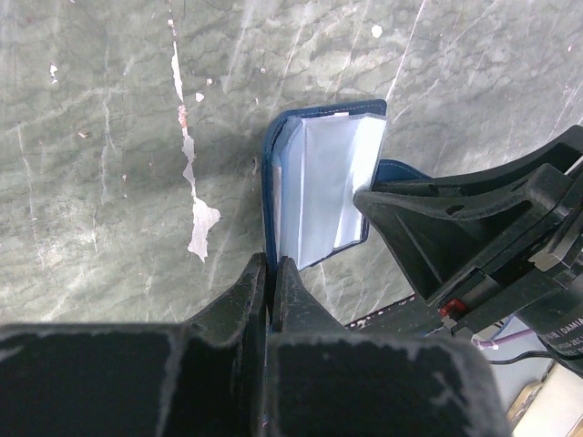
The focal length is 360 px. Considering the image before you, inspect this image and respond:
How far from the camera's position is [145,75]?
0.511 feet

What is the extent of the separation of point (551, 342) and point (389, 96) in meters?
0.162

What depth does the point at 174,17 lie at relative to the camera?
152 mm

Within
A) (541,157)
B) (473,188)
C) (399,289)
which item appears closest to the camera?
(541,157)

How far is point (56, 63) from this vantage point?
139mm

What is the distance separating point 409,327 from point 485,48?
0.843 feet

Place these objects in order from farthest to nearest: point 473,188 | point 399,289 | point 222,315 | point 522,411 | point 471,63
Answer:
point 522,411, point 399,289, point 471,63, point 473,188, point 222,315

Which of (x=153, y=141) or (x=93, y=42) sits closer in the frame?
(x=93, y=42)

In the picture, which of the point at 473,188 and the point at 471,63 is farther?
the point at 471,63

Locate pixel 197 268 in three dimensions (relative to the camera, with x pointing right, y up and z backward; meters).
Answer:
(-0.055, -0.028, -0.209)

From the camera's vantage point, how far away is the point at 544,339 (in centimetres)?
16.7

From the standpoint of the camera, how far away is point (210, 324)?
7.8cm

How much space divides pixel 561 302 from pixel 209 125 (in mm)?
179

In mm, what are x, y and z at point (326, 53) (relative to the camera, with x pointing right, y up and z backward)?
(20, 92, -195)

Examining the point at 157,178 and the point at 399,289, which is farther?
the point at 399,289

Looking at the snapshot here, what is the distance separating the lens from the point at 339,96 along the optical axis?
0.211m

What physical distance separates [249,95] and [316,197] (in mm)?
69

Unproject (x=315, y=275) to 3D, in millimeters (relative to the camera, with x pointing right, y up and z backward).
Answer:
(18, -40, -262)

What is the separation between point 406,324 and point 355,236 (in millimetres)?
151

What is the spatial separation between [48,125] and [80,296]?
0.284 feet

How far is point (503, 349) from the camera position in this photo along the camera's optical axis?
1.723 feet

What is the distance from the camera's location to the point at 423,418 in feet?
0.098

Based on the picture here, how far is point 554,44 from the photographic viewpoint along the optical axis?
29.5cm
